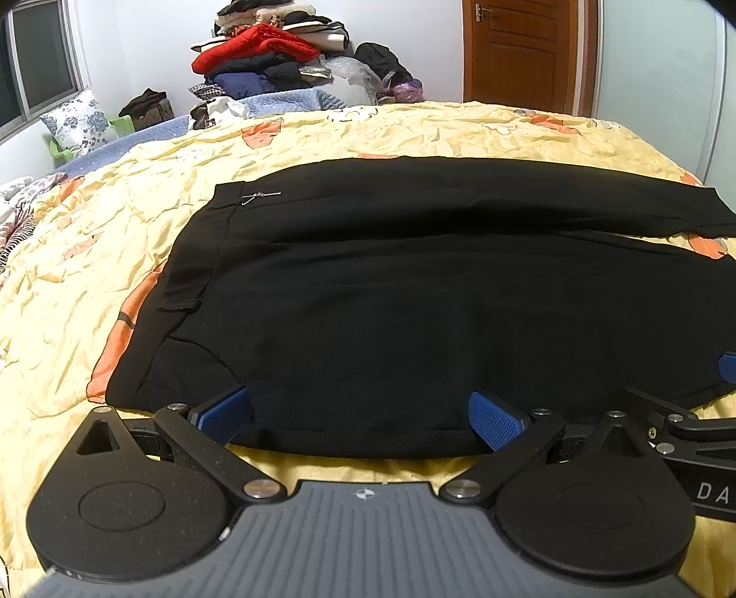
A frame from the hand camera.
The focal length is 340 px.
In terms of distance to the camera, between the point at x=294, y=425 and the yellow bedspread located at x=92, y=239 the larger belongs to the yellow bedspread located at x=92, y=239.
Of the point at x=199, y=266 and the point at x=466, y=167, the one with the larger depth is the point at x=466, y=167.
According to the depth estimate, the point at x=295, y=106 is 88 cm from the camera.
